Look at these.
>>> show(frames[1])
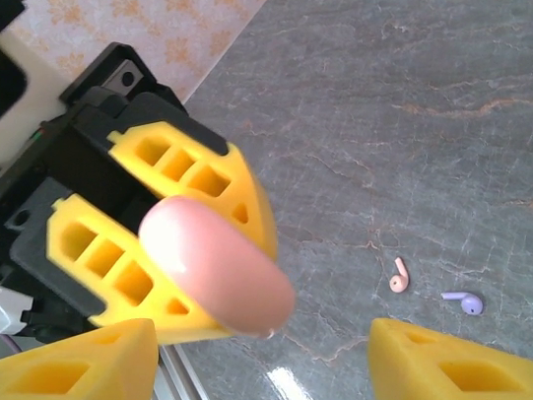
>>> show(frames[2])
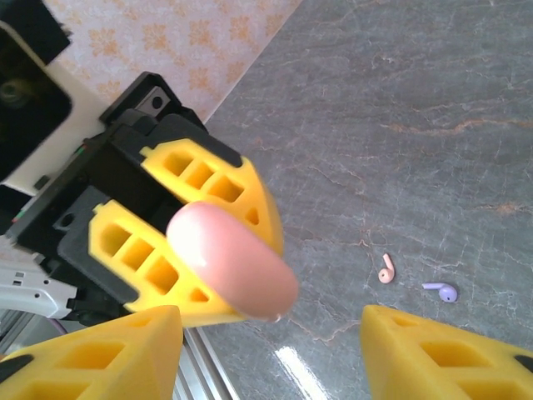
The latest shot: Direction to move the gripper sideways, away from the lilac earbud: left.
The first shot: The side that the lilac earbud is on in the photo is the right.
